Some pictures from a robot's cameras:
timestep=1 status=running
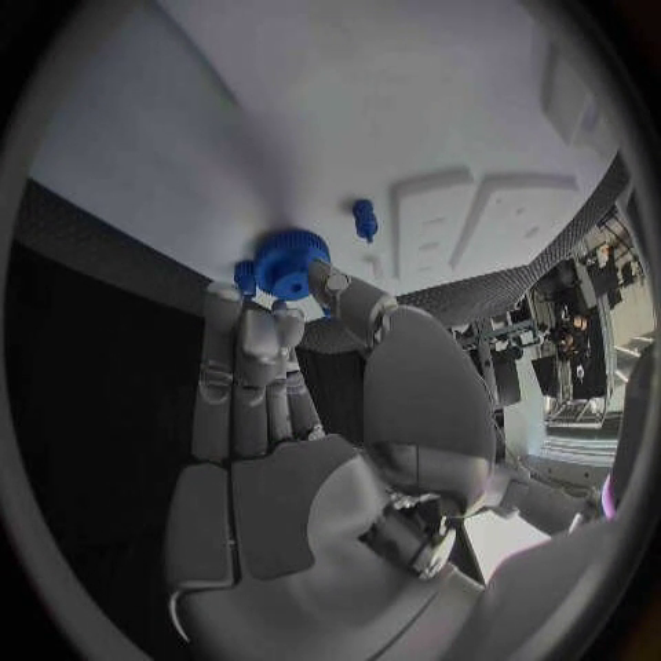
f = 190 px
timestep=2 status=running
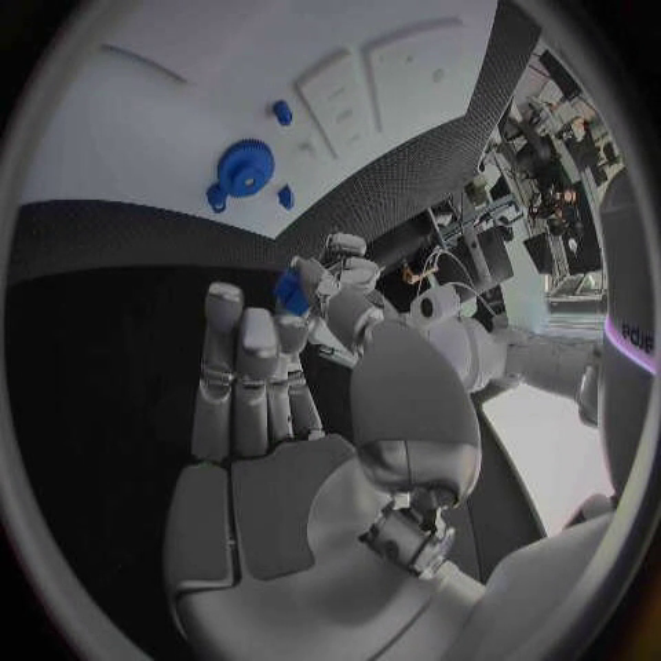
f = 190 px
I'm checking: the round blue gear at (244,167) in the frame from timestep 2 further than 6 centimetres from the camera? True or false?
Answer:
true
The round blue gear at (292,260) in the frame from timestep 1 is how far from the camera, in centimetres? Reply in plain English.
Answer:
The round blue gear at (292,260) in the frame from timestep 1 lies at roughly 12.1 centimetres from the camera.
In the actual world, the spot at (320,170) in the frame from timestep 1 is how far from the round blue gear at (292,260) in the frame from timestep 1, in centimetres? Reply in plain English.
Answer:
The vector from the spot at (320,170) in the frame from timestep 1 to the round blue gear at (292,260) in the frame from timestep 1 has a length of 5.2 centimetres.
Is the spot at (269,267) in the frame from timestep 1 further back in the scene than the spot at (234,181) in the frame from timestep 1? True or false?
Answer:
true
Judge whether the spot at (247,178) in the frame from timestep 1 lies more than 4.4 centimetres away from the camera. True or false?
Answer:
true
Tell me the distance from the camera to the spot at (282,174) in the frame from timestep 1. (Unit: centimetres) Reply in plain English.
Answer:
The z-distance from the camera to the spot at (282,174) in the frame from timestep 1 is 8.1 centimetres.
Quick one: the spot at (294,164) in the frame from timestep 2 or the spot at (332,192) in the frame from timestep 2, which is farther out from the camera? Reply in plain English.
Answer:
Depth comparison of the spot at (332,192) in the frame from timestep 2 and the spot at (294,164) in the frame from timestep 2: the farther is the spot at (332,192) in the frame from timestep 2.
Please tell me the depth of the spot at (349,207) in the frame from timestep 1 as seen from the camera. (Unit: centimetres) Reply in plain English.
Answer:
From where the picture was taken, the spot at (349,207) in the frame from timestep 1 is about 10.6 centimetres away.
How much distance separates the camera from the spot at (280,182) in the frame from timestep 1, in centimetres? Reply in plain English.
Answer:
Looking through the camera, the spot at (280,182) in the frame from timestep 1 is about 8.5 centimetres away.
